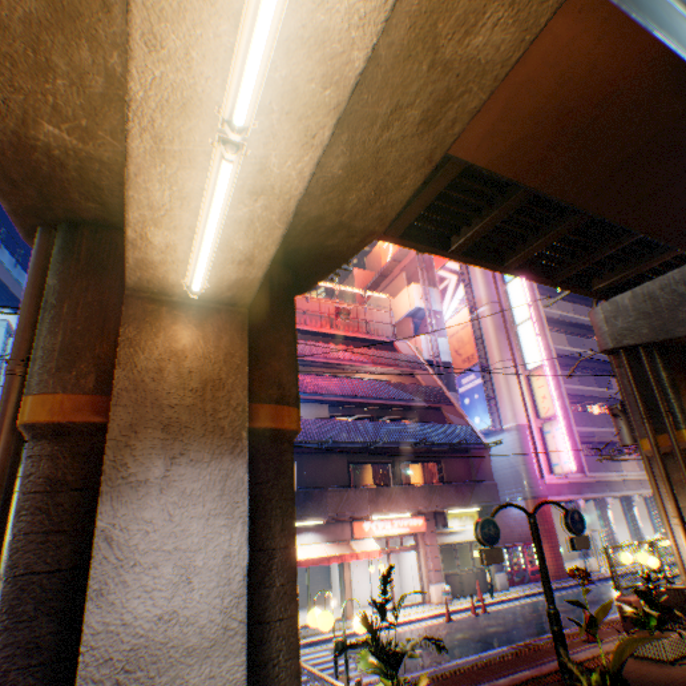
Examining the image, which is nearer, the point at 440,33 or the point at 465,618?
the point at 440,33

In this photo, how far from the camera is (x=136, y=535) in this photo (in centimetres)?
444

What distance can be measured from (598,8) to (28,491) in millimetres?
7620

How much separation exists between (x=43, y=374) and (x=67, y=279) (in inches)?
50.3

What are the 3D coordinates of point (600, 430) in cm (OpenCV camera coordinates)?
(1850, 632, 2897)

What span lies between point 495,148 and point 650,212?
11.3ft

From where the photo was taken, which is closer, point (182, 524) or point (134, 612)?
point (134, 612)

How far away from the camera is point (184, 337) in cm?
559

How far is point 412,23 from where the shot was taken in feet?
11.7

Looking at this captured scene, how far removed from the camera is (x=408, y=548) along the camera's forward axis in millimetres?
20361

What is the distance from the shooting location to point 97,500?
477cm

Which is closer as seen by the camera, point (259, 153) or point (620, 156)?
point (259, 153)

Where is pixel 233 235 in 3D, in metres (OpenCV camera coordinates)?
(-1.16, -1.12, 4.75)

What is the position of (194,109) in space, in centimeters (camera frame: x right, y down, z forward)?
(-111, -175, 346)

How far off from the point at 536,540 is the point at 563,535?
31.2 meters

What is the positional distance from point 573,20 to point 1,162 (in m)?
6.00

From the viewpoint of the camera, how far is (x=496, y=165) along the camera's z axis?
19.6 feet

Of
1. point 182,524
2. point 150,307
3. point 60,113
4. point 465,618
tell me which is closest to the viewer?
point 60,113

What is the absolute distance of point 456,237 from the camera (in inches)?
398

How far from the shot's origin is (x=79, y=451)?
16.1ft

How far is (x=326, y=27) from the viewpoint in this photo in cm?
298

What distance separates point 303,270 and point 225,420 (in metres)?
3.05

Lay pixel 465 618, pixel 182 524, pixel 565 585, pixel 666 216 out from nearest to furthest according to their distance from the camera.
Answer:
1. pixel 182 524
2. pixel 666 216
3. pixel 465 618
4. pixel 565 585
